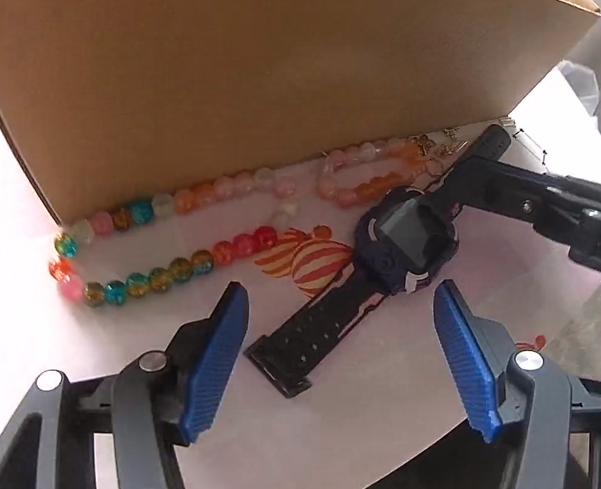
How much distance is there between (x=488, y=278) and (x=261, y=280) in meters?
0.108

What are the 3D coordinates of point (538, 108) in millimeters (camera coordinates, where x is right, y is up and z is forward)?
(196, 109, 250)

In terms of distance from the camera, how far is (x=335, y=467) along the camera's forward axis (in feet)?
0.379

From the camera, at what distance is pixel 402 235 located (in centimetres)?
14.2

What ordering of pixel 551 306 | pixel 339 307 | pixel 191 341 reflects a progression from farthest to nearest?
pixel 551 306 > pixel 339 307 > pixel 191 341

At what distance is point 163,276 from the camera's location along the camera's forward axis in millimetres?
127

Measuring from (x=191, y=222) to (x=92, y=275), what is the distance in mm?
44

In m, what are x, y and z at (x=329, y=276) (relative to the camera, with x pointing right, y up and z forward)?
(0.011, -0.012, 0.146)

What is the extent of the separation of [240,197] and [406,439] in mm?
116

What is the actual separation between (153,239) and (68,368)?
0.193 ft

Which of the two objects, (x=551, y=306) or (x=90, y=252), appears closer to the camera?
(x=90, y=252)

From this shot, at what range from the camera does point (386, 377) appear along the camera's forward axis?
0.134 metres

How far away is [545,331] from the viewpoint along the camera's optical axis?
6.37 inches

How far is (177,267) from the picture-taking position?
128 mm

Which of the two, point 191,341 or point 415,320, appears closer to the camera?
point 191,341

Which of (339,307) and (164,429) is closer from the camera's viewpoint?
(164,429)

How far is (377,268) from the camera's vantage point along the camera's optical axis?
0.480 ft

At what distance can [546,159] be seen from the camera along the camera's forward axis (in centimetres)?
22.1

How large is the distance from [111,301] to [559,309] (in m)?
0.216

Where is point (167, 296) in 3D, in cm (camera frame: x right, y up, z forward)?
(-4.8, -1.9, 12.8)

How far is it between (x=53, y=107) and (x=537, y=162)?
265 millimetres

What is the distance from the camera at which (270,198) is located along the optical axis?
154mm

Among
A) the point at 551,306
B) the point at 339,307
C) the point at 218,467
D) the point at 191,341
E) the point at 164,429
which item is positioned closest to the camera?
the point at 164,429
